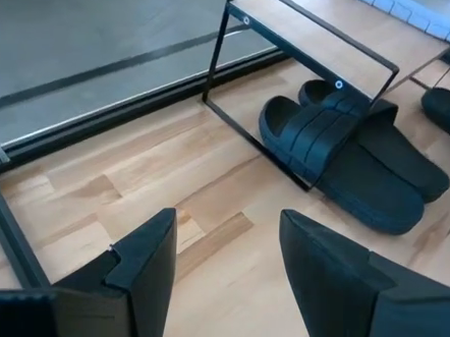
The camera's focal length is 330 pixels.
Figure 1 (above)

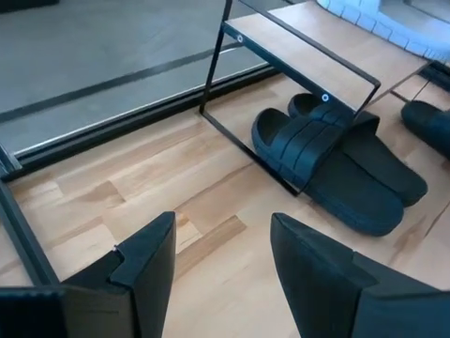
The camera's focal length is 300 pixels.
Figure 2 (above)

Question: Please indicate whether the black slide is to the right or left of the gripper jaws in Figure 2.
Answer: right

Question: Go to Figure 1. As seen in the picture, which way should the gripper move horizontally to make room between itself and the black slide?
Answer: left

